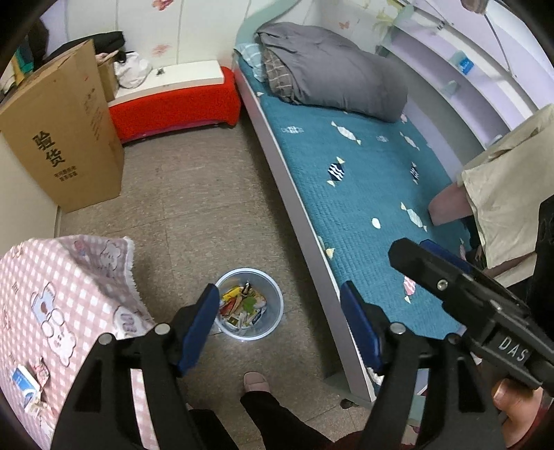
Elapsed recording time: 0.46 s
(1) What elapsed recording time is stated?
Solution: The stated elapsed recording time is 0.46 s.
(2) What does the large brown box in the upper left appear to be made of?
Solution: The large brown box appears to be made of cardboard.
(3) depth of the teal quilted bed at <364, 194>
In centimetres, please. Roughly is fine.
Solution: Close to 77 cm.
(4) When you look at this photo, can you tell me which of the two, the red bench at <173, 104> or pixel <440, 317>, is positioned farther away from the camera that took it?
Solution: I'd go with the red bench at <173, 104>.
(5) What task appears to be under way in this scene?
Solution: Someone appears to be using a black gripper device in a bedroom, possibly to tidy up or handle household items.
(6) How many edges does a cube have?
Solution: Twelve edges
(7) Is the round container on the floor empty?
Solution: No, it holds several small items.
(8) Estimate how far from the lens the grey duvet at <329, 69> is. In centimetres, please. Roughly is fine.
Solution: 76 cm or so.
